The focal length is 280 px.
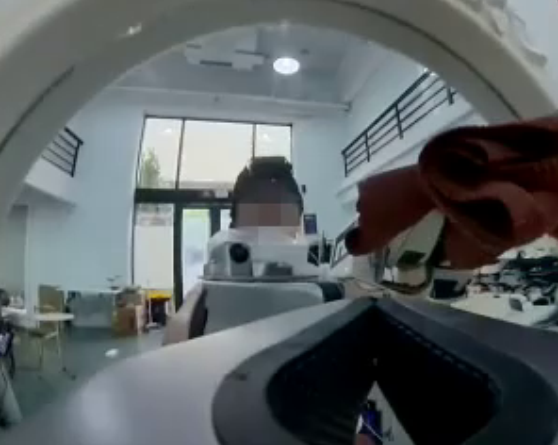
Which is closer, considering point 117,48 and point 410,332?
point 410,332

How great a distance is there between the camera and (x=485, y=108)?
178mm

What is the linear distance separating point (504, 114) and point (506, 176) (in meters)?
0.152

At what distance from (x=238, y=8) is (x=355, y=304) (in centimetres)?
16.8

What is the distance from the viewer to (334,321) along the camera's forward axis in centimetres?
9.6

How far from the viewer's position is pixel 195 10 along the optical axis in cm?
13.3

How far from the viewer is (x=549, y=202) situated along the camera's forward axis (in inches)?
2.57

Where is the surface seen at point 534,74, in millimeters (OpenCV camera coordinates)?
(179, -102, 131)

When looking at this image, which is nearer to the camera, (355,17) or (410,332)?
(410,332)

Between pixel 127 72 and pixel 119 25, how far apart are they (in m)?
0.035

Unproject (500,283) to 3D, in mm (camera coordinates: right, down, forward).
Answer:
(2158, 742, 2349)

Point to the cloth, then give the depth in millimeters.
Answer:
(519, 178), 74 millimeters

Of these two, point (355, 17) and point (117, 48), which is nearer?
point (117, 48)

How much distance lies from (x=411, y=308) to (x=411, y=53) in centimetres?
18.5

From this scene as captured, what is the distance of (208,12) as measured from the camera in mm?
138

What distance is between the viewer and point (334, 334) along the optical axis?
8.8 cm

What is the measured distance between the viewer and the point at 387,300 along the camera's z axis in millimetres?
106

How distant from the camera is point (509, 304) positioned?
1637 millimetres
